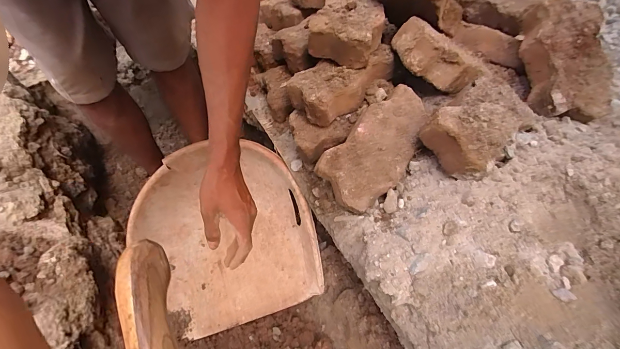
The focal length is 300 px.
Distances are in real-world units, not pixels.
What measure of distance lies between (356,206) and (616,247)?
12.94 inches

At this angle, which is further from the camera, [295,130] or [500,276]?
[295,130]

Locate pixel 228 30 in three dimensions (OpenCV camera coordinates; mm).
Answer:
(-101, -179, 375)

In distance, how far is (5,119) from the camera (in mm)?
610

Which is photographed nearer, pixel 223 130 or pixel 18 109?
pixel 223 130

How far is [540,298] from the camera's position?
0.380m

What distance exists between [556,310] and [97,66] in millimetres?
737

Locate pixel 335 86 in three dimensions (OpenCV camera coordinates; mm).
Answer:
(45, -154, 527)

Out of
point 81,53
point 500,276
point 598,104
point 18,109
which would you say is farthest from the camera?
point 18,109

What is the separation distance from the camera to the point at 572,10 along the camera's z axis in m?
0.536

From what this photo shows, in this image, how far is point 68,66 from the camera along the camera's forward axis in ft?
1.488

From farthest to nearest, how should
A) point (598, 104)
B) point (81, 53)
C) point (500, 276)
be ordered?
point (598, 104) → point (81, 53) → point (500, 276)

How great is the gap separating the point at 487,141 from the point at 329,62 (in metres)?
0.299

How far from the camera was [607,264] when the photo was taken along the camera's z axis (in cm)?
37.8

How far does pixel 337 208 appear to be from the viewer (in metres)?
0.538

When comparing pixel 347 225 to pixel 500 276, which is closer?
pixel 500 276

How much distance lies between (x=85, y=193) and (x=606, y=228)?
97.8cm

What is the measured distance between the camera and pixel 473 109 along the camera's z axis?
0.439 metres

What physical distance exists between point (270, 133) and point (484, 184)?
43.2 cm

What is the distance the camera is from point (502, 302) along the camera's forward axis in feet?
1.253

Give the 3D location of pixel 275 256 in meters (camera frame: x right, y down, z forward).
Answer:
(-0.081, 0.190, 0.698)

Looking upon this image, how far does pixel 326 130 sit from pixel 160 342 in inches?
16.37

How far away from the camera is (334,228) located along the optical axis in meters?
0.542
